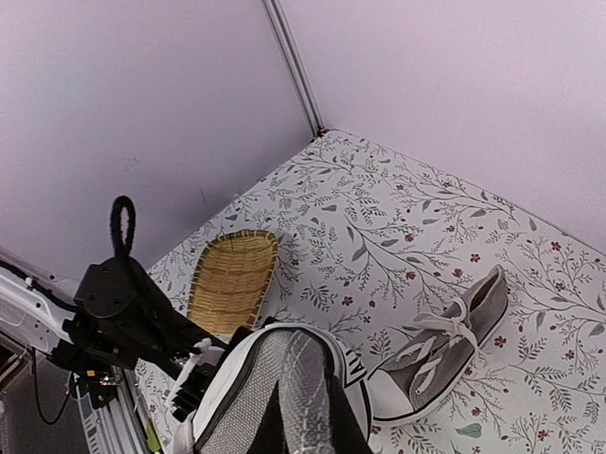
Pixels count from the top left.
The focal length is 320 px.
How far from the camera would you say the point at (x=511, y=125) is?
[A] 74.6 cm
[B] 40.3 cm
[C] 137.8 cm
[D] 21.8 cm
B
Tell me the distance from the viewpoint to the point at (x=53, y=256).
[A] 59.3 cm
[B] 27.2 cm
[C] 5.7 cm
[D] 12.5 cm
A
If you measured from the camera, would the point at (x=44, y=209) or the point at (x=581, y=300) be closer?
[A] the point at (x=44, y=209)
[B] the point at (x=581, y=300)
B
